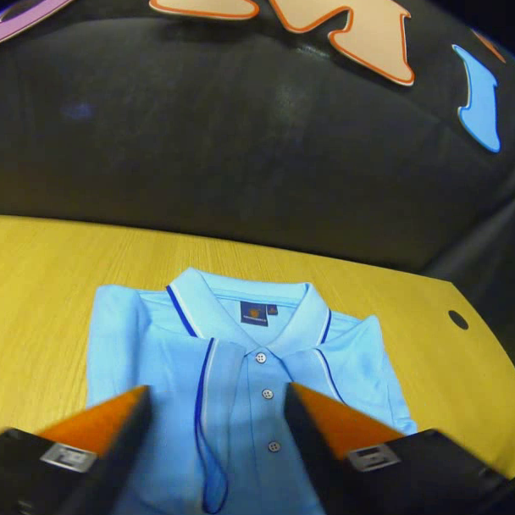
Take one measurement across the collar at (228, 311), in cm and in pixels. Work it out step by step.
Physical size ≈ 14.7 cm
Edge pixels: (173, 304), (329, 324)
Size in pixels = √((329 - 173)² + (324 - 304)²) = 157 px
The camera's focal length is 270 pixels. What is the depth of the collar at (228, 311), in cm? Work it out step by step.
Distance from the camera = focal length × physical size / size in pixels = 270 × 14.7 / 157 = 25.3 cm
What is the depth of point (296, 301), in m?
0.270
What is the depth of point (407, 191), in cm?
29.6
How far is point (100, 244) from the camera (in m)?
0.286
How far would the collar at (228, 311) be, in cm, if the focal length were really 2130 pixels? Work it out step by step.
Distance from the camera = focal length × physical size / size in pixels = 2130 × 14.7 / 157 = 199.4 cm
